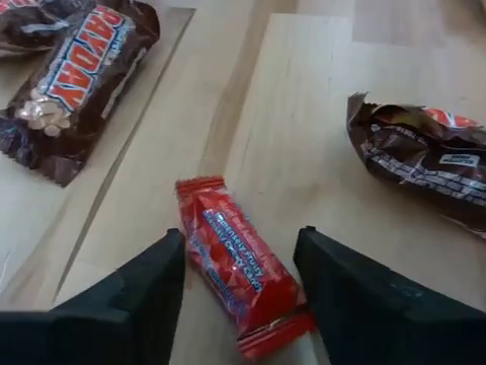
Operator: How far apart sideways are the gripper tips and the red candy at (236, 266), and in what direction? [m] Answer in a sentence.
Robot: I need to move sideways to line up with the red candy at (236, 266), and the move is 0.003 m to the left.
